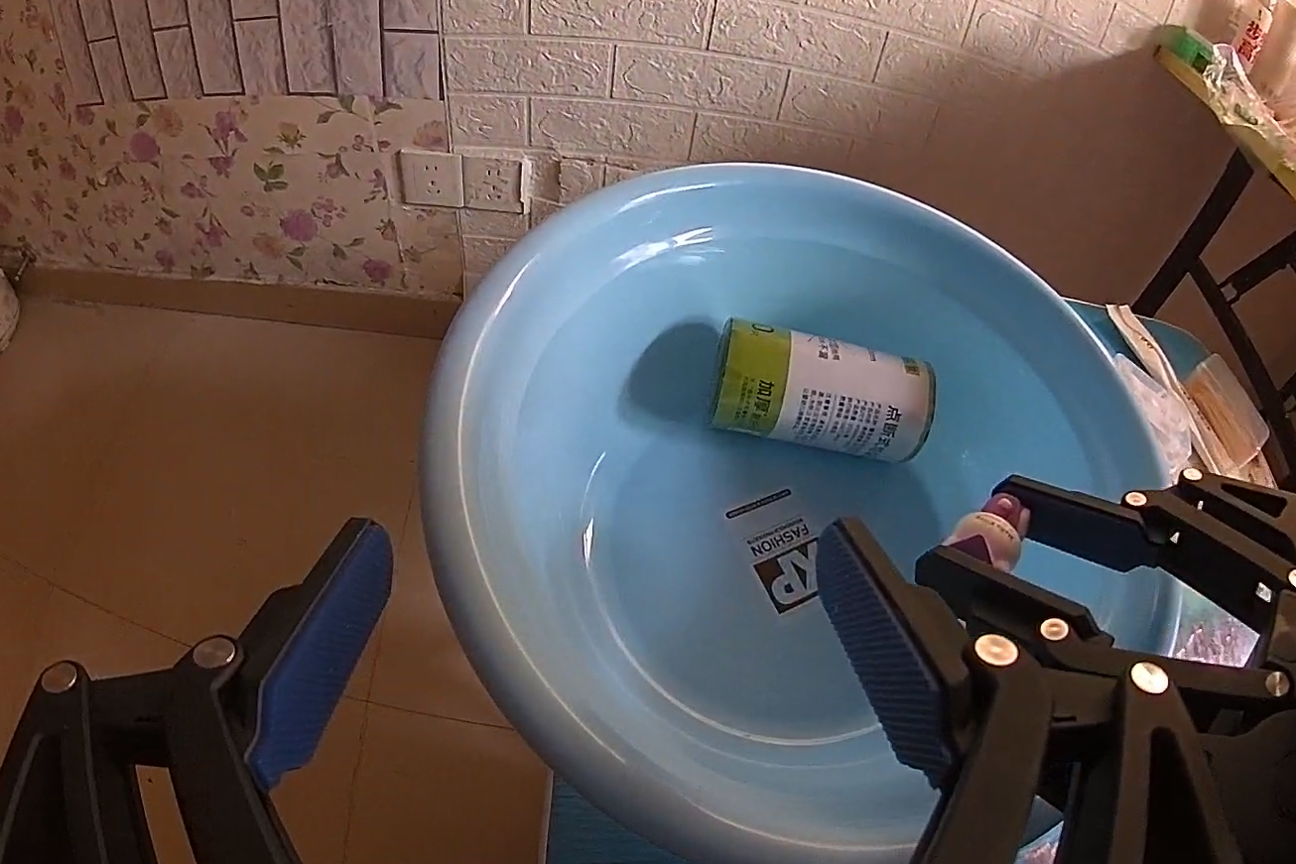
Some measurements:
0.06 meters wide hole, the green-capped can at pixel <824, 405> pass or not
Yes.

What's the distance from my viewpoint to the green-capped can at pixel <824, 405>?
Estimated at 9.1 inches.

